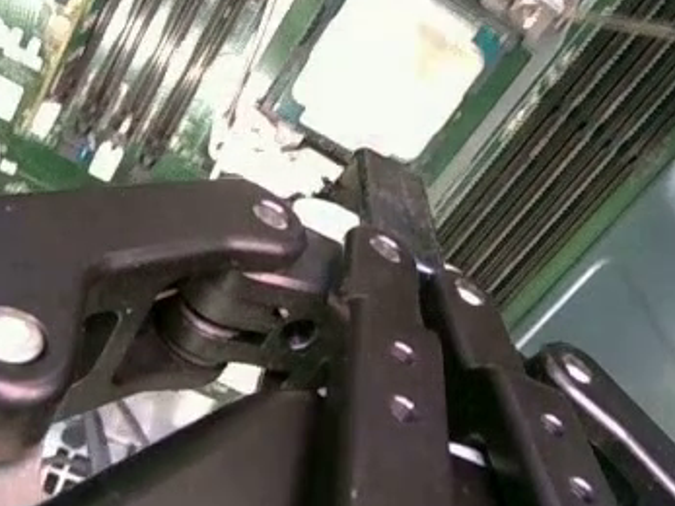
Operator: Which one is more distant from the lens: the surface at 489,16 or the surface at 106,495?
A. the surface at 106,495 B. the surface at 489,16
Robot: B. the surface at 489,16
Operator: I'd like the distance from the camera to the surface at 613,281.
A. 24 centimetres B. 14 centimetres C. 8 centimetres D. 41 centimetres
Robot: A. 24 centimetres
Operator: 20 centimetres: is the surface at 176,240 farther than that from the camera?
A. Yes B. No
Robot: B. No
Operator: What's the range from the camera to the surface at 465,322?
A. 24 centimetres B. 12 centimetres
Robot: B. 12 centimetres
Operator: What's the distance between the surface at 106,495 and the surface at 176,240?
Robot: 4 centimetres.
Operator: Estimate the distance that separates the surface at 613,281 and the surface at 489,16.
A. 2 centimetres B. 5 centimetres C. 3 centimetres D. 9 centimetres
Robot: D. 9 centimetres
